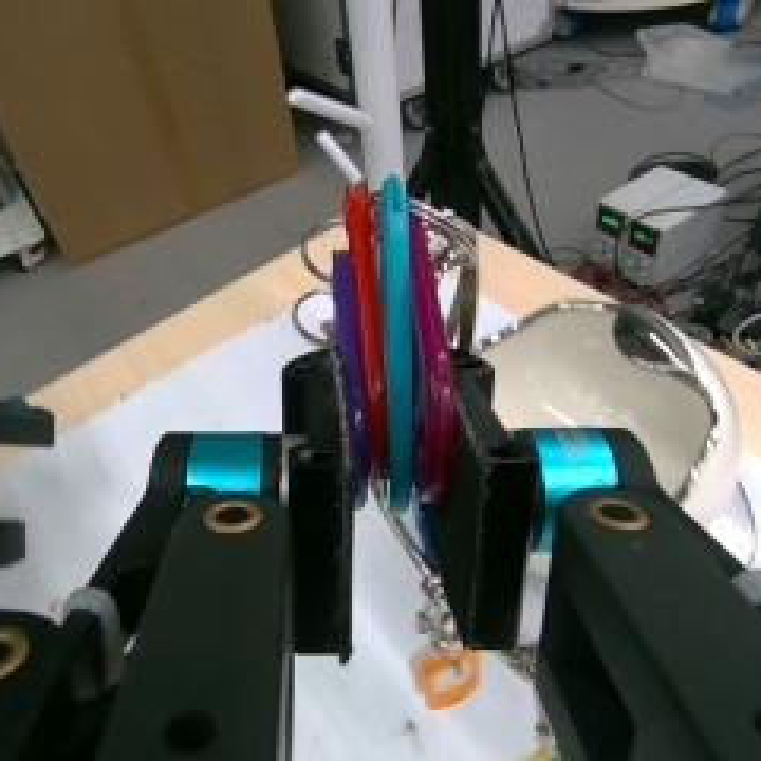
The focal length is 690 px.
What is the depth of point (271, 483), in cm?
8.1
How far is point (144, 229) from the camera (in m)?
1.936
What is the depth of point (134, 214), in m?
1.894
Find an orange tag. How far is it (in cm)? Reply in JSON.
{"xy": [448, 689], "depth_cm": 31.5}
